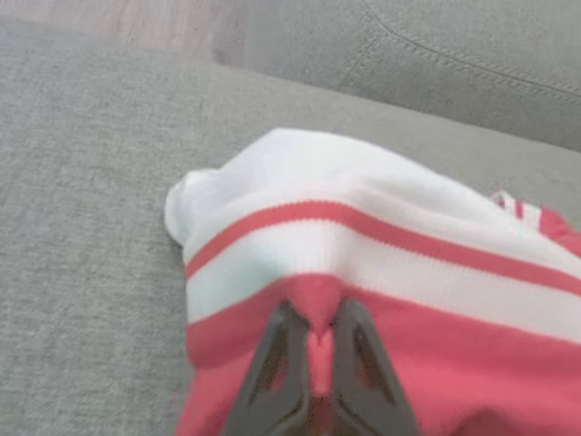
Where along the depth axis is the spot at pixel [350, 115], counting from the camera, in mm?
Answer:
Roughly 261 mm.
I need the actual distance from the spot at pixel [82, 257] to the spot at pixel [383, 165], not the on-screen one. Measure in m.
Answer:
Roughly 0.088 m.
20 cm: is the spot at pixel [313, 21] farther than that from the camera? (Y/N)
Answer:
Y.
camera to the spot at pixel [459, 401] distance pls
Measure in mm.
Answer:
Roughly 103 mm.
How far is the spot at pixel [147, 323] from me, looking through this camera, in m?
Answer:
Roughly 0.154 m.
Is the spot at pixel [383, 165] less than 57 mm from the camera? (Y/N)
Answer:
N.
